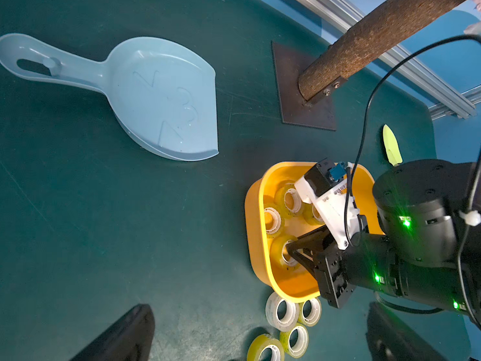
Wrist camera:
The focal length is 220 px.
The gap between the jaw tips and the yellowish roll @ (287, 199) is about 248mm.
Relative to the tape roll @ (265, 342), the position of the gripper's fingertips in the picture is higher.
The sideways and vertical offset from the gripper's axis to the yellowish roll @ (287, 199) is 41mm right and 91mm down.
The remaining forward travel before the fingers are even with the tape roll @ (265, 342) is 97mm.
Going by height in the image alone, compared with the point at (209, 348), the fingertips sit higher.
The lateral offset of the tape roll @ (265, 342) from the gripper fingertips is 6mm right.
